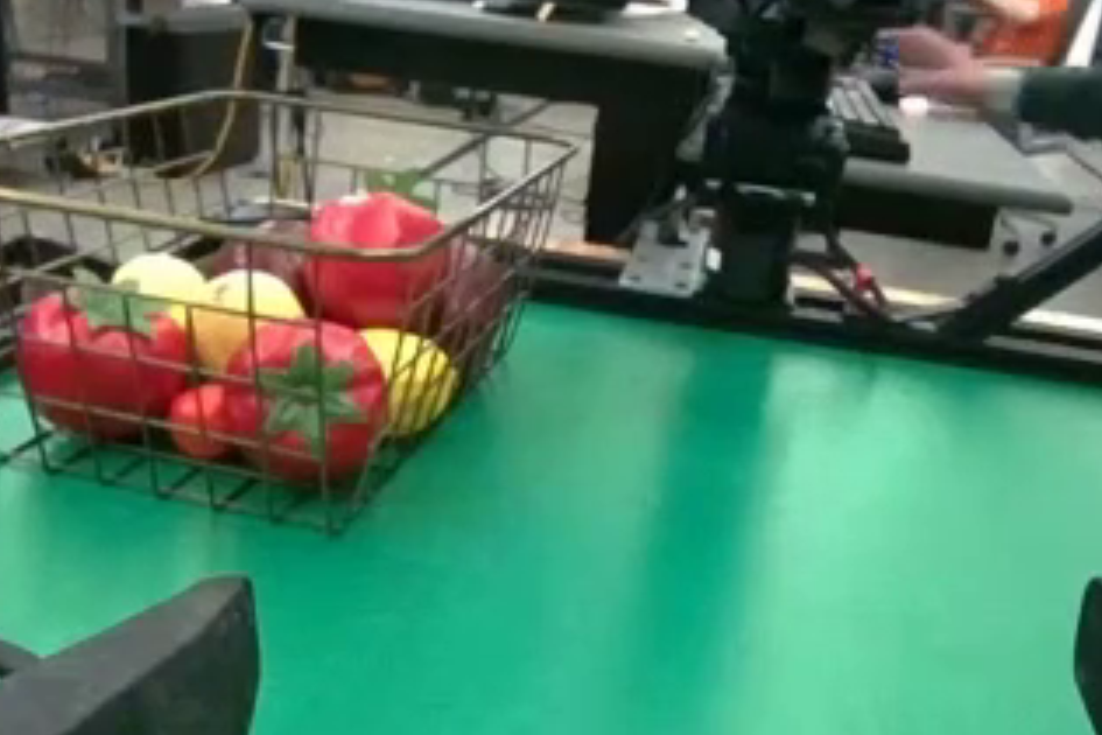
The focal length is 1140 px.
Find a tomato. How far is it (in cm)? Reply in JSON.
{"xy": [309, 404], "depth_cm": 45.7}
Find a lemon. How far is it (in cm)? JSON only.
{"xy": [418, 369], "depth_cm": 52.1}
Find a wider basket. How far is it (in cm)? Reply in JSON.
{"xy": [239, 411], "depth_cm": 46.4}
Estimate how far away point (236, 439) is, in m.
0.465
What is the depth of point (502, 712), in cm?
36.1
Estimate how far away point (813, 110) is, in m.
0.679
